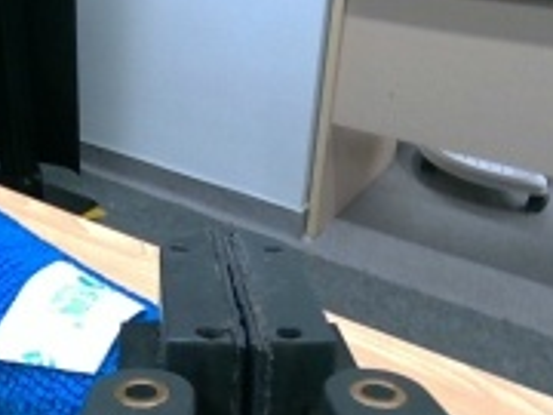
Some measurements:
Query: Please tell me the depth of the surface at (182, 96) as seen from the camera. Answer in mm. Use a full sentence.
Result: Looking through the camera, the surface at (182, 96) is about 1793mm away.
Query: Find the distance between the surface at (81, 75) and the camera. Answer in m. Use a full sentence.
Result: The z-distance from the camera to the surface at (81, 75) is 1.931m.
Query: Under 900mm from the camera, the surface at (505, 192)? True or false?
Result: false
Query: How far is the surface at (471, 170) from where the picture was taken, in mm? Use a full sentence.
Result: From where the picture was taken, the surface at (471, 170) is about 1986mm away.
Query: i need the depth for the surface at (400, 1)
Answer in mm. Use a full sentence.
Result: The estimated depth of the surface at (400, 1) from the camera is 1465mm.
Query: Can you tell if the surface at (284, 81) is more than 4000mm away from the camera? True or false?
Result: false
